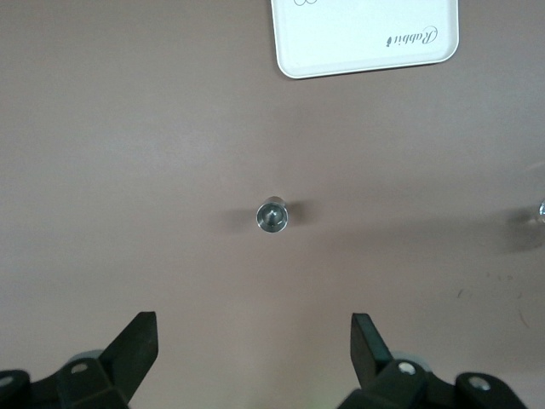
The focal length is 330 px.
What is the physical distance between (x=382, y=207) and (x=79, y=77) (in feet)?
1.955

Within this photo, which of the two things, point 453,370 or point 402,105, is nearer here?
point 402,105

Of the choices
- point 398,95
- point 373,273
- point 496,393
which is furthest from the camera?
point 373,273

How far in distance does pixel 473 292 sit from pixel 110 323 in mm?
713

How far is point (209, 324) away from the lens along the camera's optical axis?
649 mm

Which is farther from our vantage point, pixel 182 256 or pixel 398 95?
pixel 182 256

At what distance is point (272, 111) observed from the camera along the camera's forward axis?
0.587 metres

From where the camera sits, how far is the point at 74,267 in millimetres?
639

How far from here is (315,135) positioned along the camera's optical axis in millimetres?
591

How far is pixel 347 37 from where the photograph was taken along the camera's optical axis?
1.843 ft

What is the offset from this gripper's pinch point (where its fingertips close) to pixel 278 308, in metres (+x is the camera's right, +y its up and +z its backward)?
(0.016, -0.131, -0.476)

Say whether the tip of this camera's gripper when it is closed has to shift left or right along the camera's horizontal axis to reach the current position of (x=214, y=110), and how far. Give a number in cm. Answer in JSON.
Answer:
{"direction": "left", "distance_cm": 9.9}

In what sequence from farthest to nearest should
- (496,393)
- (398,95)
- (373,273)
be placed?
(373,273), (398,95), (496,393)

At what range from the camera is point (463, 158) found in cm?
58.9

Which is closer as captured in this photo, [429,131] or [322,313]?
[429,131]

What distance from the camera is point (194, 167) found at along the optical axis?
1.984ft

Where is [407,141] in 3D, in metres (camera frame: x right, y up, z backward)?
(0.236, 0.118, -0.588)

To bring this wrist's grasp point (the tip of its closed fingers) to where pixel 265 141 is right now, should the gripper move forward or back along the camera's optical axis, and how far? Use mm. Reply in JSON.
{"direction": "forward", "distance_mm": 431}

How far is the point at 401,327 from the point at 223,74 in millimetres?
579

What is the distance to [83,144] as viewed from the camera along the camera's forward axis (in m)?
0.604

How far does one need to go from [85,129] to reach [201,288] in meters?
0.364

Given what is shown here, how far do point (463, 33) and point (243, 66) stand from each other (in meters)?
0.380

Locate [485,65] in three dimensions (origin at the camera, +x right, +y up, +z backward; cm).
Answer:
(36.4, 24.7, -56.5)

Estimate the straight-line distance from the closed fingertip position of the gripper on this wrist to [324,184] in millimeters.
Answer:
462

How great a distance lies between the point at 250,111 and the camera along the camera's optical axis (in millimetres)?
588

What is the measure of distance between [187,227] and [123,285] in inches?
6.94

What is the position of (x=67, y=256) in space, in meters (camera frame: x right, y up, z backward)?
(-0.403, -0.095, -0.636)
